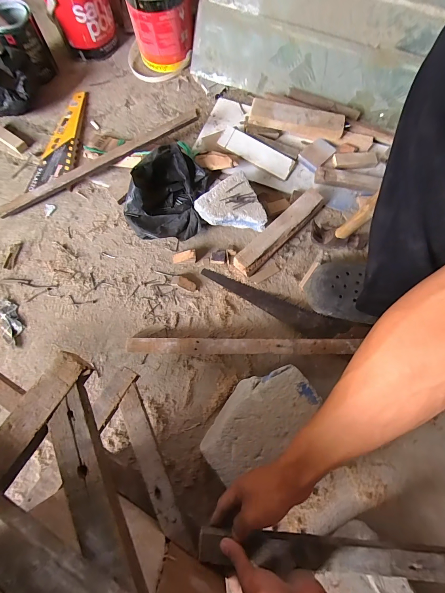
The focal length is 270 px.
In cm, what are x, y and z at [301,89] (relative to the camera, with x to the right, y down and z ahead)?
(19.3, -50.8, 67.2)

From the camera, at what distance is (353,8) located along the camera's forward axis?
1.940 ft

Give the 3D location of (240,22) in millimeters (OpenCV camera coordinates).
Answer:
(41, -633, 633)

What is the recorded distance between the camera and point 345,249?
59.8 cm

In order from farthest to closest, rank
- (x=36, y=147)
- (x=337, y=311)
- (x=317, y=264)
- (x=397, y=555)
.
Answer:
(x=36, y=147) > (x=317, y=264) > (x=337, y=311) > (x=397, y=555)

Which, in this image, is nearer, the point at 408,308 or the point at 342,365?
the point at 408,308

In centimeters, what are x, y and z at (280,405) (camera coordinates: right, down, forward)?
(9.4, 17.5, 44.0)

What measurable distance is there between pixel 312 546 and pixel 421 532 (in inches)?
9.18

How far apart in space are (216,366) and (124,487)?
232mm

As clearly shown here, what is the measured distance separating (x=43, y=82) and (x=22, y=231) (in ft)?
1.316

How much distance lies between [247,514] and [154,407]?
24.3 cm

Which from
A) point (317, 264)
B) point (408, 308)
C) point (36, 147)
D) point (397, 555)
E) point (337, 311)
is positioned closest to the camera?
point (408, 308)

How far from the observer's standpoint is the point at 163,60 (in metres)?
0.704

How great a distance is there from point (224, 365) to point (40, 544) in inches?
14.12

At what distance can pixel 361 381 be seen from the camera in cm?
25.3

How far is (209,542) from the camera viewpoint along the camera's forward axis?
35.3 cm

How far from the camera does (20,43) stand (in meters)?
0.615

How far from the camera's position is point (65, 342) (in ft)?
1.751

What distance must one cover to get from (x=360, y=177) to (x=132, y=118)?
1.884ft

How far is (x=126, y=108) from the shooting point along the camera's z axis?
2.284 ft

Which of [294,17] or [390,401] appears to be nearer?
[390,401]

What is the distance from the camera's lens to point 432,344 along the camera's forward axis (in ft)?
0.712

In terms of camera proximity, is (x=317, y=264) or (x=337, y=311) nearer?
(x=337, y=311)
